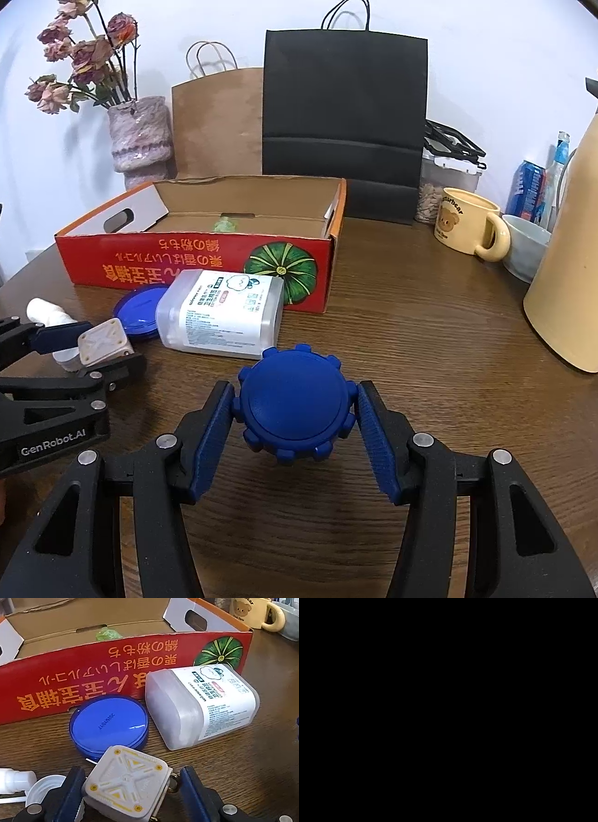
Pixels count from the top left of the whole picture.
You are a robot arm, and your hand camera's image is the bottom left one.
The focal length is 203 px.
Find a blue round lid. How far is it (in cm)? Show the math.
Position in the image: (109, 727)
Edges: (70, 736), (148, 715)
Size in pixels = sqrt((148 - 70)**2 + (736 - 715)**2) = 81 px
Physical size ~ 6.7 cm
Depth = focal length * physical size / size in pixels = 203 * 6.7 / 81 = 16.8 cm
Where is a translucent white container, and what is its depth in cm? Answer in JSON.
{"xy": [202, 706], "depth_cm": 13.2}
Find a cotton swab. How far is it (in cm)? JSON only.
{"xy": [2, 801], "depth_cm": 12.3}
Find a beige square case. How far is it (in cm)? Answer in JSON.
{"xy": [128, 788], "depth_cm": 10.4}
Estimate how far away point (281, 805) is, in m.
0.11
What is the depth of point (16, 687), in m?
0.16
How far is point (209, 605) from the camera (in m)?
0.23
